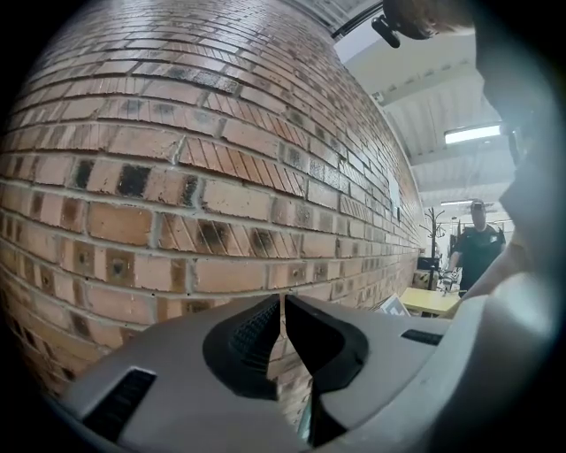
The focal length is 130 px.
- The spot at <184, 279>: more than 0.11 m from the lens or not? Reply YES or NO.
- YES.
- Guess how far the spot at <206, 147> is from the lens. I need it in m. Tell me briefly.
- Seen from the camera, the spot at <206, 147> lies at a depth of 0.173 m.
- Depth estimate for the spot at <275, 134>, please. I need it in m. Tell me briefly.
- The spot at <275, 134> sits 0.240 m from the camera.
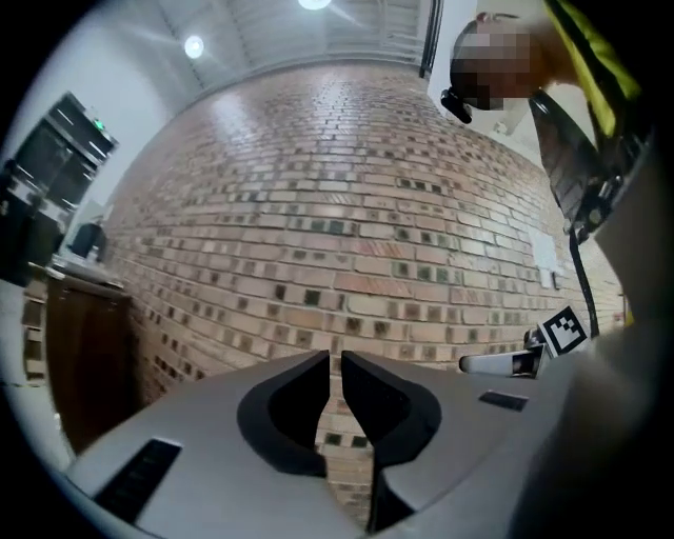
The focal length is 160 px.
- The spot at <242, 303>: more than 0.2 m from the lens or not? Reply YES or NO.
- YES.
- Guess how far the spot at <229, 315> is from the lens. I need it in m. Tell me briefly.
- Seen from the camera, the spot at <229, 315> lies at a depth of 0.452 m.
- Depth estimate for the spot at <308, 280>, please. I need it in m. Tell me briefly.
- The spot at <308, 280> sits 0.469 m from the camera.
